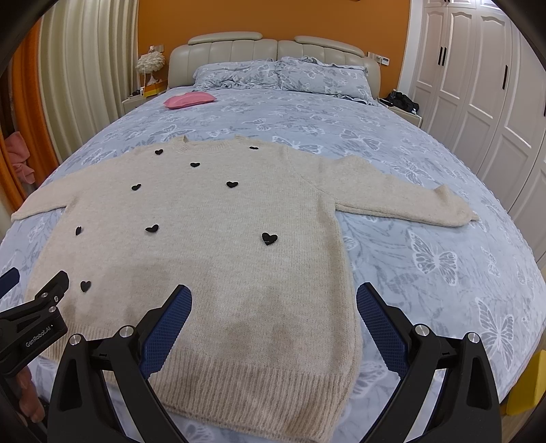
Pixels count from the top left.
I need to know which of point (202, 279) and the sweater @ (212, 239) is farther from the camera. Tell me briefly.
The sweater @ (212, 239).
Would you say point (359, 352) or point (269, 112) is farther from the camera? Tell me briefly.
Point (269, 112) sits farther back.
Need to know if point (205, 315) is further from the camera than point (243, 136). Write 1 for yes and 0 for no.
0
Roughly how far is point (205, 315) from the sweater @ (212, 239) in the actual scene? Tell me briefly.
About 100 mm, straight-line.
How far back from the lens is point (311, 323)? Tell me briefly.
About 190 mm from the camera.
